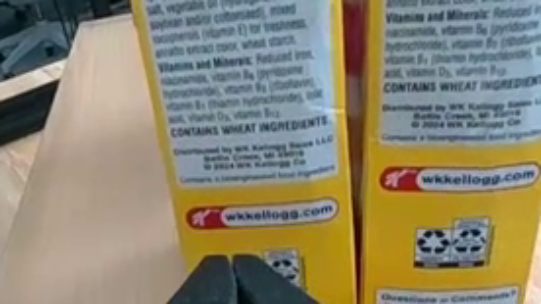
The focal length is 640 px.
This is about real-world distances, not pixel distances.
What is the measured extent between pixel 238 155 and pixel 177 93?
0.018m

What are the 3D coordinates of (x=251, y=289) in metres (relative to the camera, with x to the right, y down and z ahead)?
(-0.003, 0.019, 0.089)

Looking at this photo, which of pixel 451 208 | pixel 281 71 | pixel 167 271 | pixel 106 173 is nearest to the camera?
pixel 281 71

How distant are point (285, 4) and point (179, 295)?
6.1 cm

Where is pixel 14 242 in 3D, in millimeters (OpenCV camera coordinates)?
(-104, 37, 247)

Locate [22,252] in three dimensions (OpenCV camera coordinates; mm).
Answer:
(-98, 40, 241)

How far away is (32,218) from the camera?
0.260 metres

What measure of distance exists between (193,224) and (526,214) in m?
0.073

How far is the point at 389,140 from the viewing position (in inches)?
5.57

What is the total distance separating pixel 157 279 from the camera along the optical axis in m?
0.221

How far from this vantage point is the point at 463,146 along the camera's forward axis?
141 millimetres

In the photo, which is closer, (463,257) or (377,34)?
(377,34)

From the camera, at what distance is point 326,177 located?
0.137 meters

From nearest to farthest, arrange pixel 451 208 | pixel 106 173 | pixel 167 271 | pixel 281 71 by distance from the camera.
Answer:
1. pixel 281 71
2. pixel 451 208
3. pixel 167 271
4. pixel 106 173

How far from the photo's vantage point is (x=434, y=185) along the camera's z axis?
146 millimetres

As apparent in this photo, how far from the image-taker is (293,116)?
5.16 inches

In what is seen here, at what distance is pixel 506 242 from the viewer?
0.152m

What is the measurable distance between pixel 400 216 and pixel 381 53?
0.039 metres

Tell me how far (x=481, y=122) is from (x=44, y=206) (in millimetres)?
194

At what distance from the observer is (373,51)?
133 mm

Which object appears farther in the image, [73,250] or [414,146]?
[73,250]

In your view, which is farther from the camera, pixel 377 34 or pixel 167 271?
pixel 167 271

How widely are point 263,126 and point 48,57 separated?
10.706 feet
